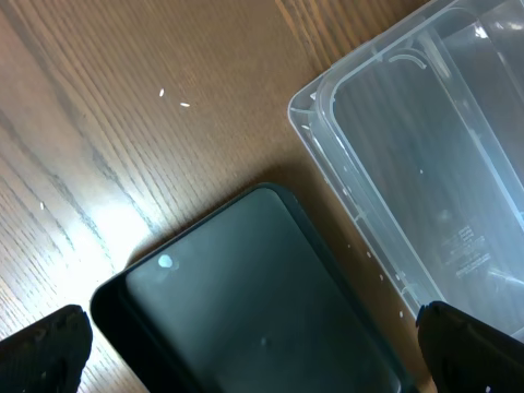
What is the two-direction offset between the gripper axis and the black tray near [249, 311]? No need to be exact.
left 2 mm / down 168 mm
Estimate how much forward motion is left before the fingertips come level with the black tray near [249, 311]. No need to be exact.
178 mm
